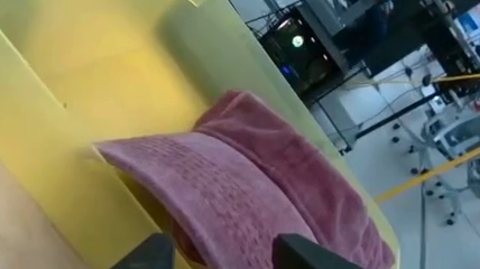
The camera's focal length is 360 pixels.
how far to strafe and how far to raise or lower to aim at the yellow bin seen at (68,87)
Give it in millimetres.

Correction is 83 millimetres left and 29 millimetres up.

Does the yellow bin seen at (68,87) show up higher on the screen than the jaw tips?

Yes.

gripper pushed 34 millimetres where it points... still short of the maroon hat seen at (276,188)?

yes

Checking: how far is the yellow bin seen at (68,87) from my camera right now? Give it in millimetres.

Maybe 220 millimetres.

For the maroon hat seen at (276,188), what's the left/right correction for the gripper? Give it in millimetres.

30 millimetres right.

